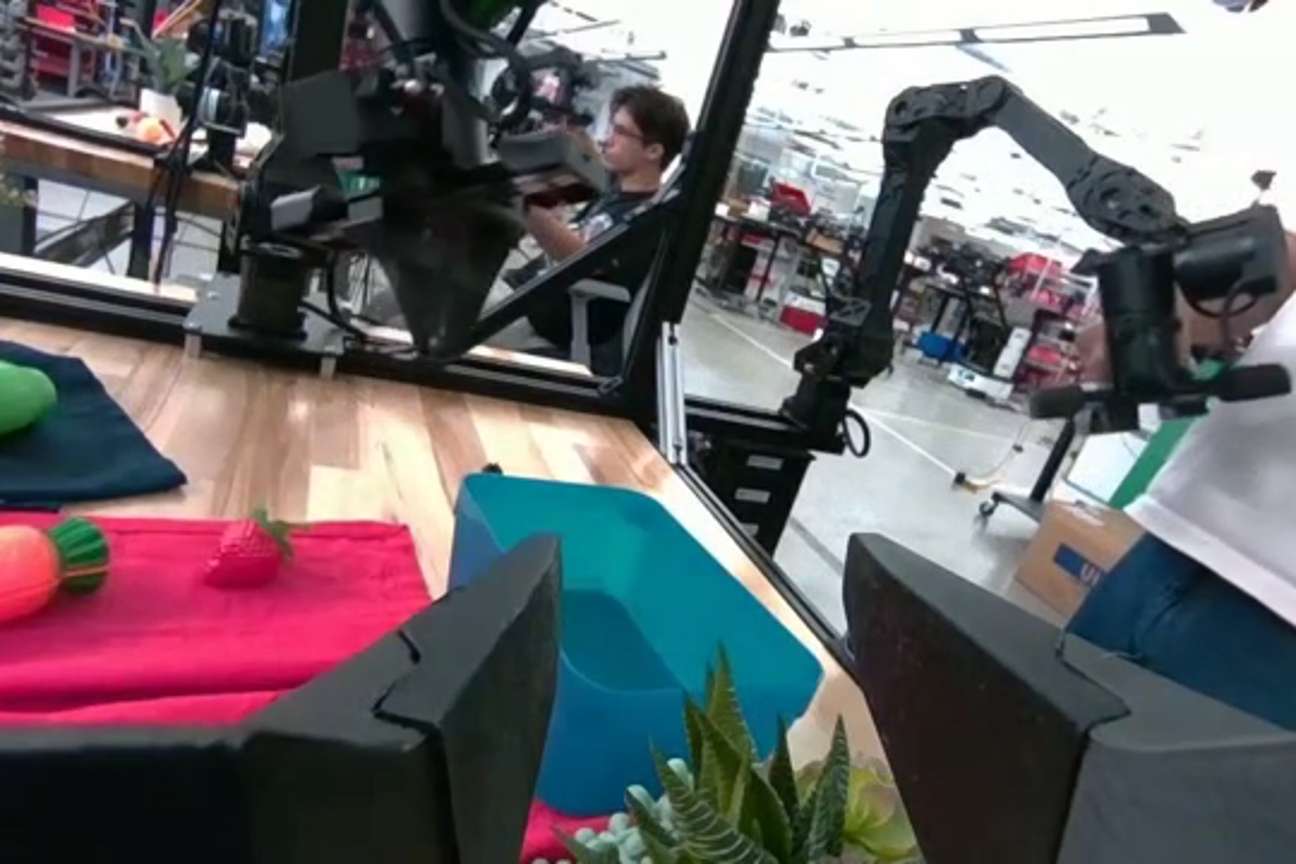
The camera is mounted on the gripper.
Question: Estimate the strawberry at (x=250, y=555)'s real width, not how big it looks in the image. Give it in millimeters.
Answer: 34 mm, roughly.

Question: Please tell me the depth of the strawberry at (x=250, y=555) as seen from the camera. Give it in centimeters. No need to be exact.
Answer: Depth: 39 cm.

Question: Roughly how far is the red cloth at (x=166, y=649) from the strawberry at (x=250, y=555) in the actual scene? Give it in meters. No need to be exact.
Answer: Roughly 0.07 m in a straight line.

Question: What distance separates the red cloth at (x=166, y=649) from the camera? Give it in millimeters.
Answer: Roughly 327 mm from the viewpoint.

